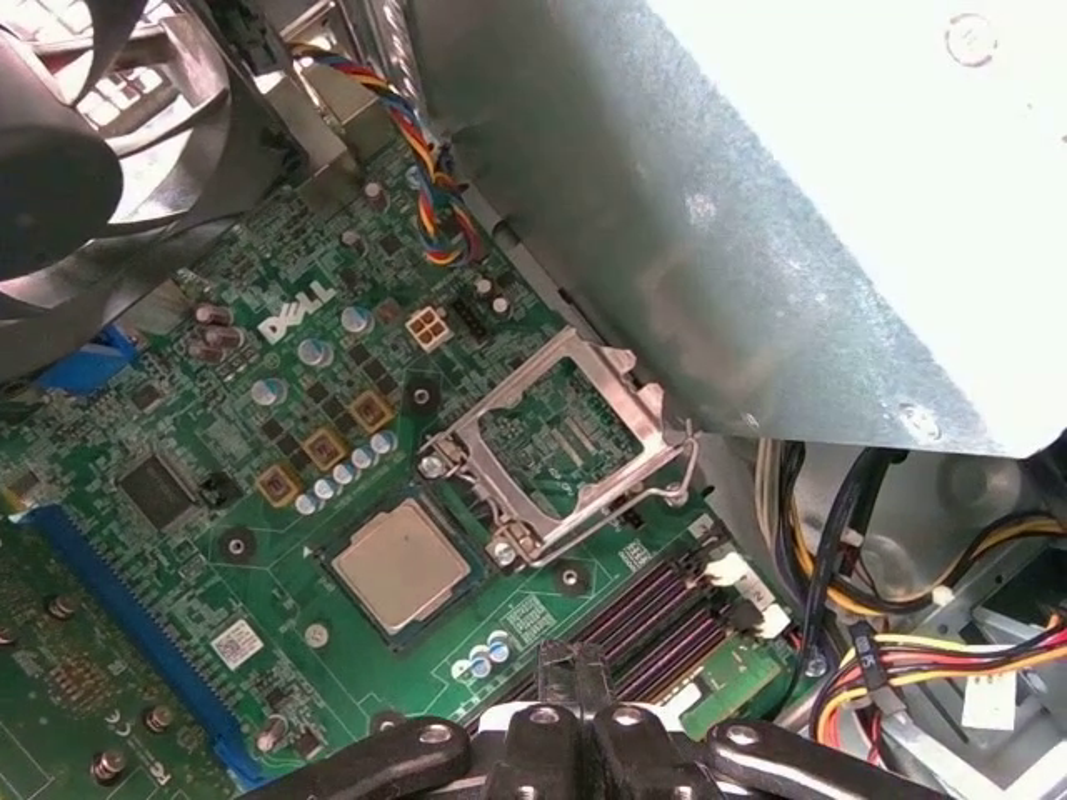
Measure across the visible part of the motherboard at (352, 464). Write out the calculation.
Actual size ≈ 19.5 cm
Edges: (11, 510), (664, 423)
Size in the image = √((664 − 11)² + (510 − 423)²) = 659 px
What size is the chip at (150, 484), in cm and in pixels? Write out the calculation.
Actual size ≈ 2.1 cm
Edges: (135, 467), (179, 518)
Size in the image = √((179 − 135)² + (518 − 467)²) = 67 px
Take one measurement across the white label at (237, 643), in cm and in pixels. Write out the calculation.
Actual size ≈ 1.3 cm
Edges: (220, 657), (253, 632)
Size in the image = √((253 − 220)² + (657 − 632)²) = 41 px
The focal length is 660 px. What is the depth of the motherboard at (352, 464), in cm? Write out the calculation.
Depth = focal length × actual size / size in the image = 660 × 19.5 / 659 = 19.5 cm
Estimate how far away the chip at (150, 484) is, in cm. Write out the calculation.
Depth = focal length × actual size / size in the image = 660 × 2.1 / 67 = 20.7 cm
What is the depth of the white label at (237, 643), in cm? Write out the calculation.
Depth = focal length × actual size / size in the image = 660 × 1.3 / 41 = 20.9 cm
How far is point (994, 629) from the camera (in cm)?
21.5
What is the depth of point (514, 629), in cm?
21.4
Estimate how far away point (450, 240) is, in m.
0.207
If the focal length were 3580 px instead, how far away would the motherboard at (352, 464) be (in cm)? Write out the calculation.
Depth = focal length × actual size / size in the image = 3580 × 19.5 / 659 = 105.9 cm
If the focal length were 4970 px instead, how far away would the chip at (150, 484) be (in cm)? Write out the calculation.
Depth = focal length × actual size / size in the image = 4970 × 2.1 / 67 = 155.8 cm
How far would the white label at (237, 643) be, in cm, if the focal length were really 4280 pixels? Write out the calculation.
Depth = focal length × actual size / size in the image = 4280 × 1.3 / 41 = 135.7 cm
